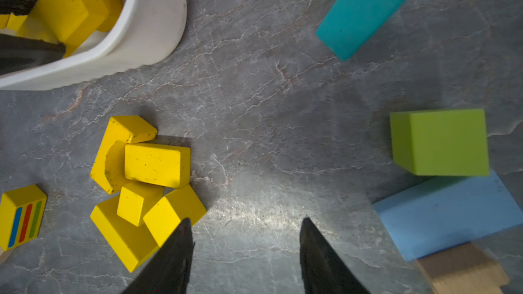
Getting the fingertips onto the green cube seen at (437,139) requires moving 0.096m right, 0.035m up and 0.023m forward.
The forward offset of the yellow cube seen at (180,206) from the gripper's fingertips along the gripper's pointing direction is 0.048m.
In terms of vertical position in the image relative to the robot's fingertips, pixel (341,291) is further down.
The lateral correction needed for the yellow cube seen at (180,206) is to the left.
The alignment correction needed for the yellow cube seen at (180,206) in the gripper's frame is 0.050m left and 0.039m down.
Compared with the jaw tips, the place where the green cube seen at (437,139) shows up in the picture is higher.
